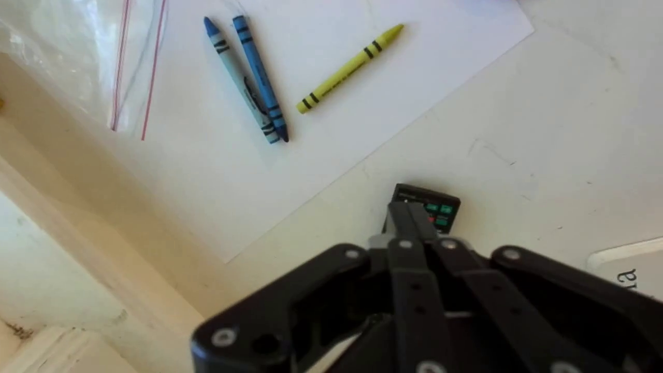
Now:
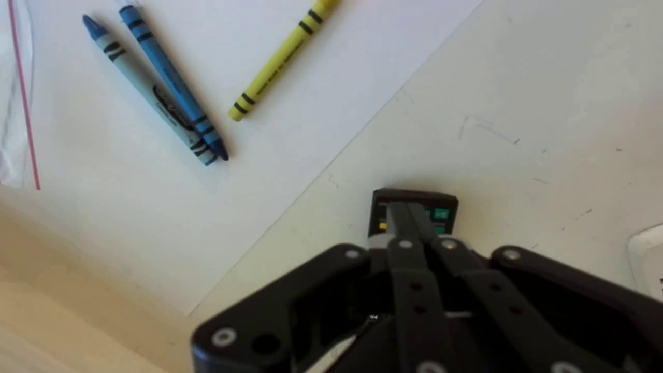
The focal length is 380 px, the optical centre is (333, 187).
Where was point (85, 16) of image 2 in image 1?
[206, 18]
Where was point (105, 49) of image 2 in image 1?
[215, 44]
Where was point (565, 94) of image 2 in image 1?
[553, 133]
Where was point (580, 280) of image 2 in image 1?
on the gripper
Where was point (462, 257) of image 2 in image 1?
on the gripper
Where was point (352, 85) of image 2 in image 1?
[395, 100]
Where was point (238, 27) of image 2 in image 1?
[317, 44]
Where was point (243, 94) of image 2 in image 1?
[311, 94]
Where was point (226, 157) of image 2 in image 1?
[286, 140]
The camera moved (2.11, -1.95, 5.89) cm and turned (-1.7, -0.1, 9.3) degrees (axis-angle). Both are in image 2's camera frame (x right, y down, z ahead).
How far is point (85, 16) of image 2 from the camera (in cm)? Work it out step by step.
Same point in image 1: (206, 18)
Lens distortion: small
Corrected for the turn = (206, 18) rotated by (1.7, 0.1, -9.3) degrees = (178, 28)
Disparity in x = 178 - 85 = 93 px
Pixels from centre = 178 - 333 = -155 px
Depth = (focal length * move right - pixels from centre * move ahead) / disparity = (380 * 2.11 - (-155) * 5.89) / 93 = (801.8 - (-912.95)) / 93 = 1714.75 / 93 = 18.4 cm
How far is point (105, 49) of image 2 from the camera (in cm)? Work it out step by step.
Same point in image 1: (215, 44)
Lens distortion: small
Corrected for the turn = (215, 44) rotated by (1.7, 0.1, -9.3) degrees = (192, 52)
Disparity in x = 192 - 105 = 87 px
Pixels from centre = 192 - 333 = -141 px
Depth = (focal length * move right - pixels from centre * move ahead) / disparity = (380 * 2.11 - (-141) * 5.89) / 87 = (801.8 - (-830.49)) / 87 = 1632.29 / 87 = 18.8 cm
